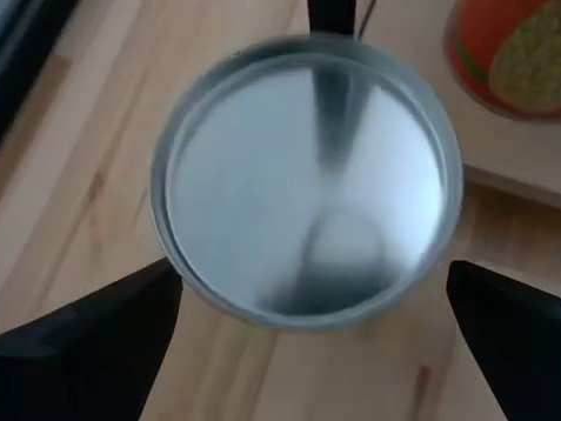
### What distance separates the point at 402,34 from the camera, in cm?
14.2 centimetres

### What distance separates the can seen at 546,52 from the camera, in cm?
10.2 centimetres

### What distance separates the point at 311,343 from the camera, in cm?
15.6 centimetres

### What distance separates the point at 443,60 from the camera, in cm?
13.8 centimetres

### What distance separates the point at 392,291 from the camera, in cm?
7.1 centimetres

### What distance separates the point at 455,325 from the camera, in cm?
15.1 centimetres

